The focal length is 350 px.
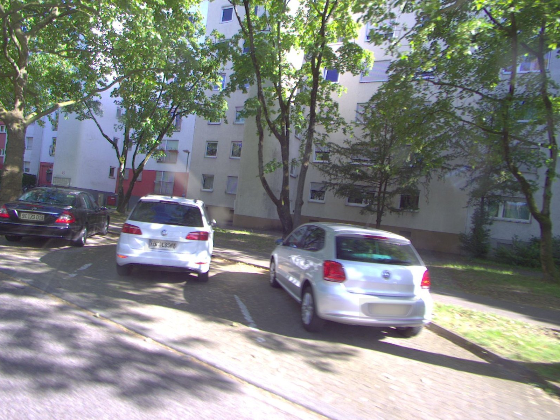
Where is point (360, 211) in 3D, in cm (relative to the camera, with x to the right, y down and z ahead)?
(545, 8, 2391)

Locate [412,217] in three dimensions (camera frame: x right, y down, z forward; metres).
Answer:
(8.46, 0.46, 22.62)

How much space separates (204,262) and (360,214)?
19.0m

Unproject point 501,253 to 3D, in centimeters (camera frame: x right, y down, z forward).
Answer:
(1082, 205, 1753)

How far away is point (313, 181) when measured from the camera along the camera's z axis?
25.3 metres

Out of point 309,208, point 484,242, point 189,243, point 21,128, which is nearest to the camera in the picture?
point 189,243

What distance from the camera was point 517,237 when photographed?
1798 cm

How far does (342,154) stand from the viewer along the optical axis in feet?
68.5

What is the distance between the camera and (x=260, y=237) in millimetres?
16434

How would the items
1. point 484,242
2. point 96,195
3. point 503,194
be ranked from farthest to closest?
point 96,195
point 503,194
point 484,242

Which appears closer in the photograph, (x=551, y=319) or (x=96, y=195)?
(x=551, y=319)

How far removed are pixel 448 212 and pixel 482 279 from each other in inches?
448

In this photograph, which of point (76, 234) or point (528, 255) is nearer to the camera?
point (76, 234)

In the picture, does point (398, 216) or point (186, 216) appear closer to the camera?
point (186, 216)

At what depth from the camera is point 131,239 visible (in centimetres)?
592

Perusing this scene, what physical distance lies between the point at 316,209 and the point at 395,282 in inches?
818

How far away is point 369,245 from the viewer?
462 centimetres

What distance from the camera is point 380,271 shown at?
437 cm

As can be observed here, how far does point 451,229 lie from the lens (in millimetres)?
21745

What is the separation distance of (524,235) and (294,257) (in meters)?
19.9

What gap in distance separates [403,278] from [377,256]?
16.3 inches

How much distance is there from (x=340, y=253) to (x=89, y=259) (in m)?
5.86

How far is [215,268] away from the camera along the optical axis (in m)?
8.30
